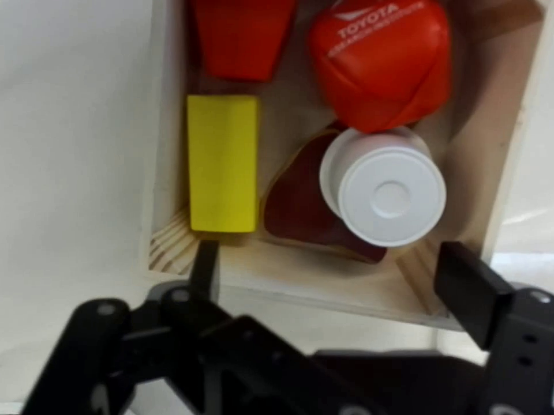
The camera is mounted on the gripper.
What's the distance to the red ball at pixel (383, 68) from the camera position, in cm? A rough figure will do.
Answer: 15
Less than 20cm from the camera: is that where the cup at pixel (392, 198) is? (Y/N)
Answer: Y
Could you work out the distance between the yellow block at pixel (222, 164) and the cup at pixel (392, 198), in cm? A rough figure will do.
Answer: 7
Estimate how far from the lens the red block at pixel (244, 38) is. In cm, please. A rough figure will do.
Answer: 16
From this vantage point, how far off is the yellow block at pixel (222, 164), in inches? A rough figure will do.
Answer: 7
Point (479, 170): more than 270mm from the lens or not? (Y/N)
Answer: N
